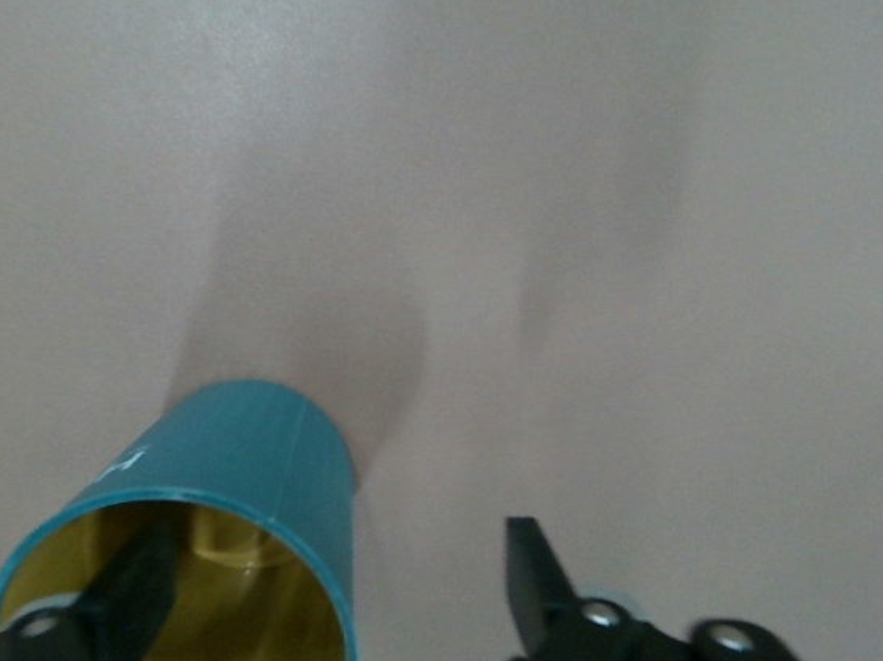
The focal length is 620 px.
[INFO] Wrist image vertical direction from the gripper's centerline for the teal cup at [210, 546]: down
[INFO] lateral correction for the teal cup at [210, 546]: left
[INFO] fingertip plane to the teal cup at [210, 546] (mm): 58
